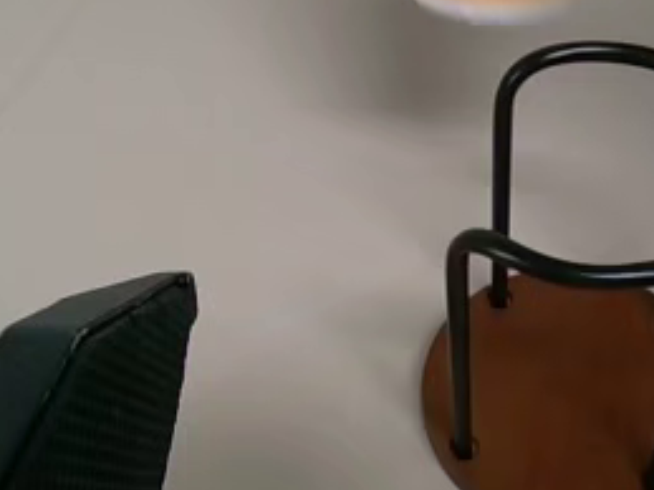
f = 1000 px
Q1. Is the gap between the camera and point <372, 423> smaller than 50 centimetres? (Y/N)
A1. Y

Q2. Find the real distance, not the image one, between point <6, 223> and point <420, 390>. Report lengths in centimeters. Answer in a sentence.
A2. The real-world distance between point <6, 223> and point <420, 390> is approximately 19.6 centimetres.

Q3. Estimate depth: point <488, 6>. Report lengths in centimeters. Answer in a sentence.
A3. Point <488, 6> lies at roughly 31.4 centimetres from the camera.

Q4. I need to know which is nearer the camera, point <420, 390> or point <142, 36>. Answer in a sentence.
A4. Between point <142, 36> and point <420, 390>, the nearer to the camera turns out to be point <420, 390>.

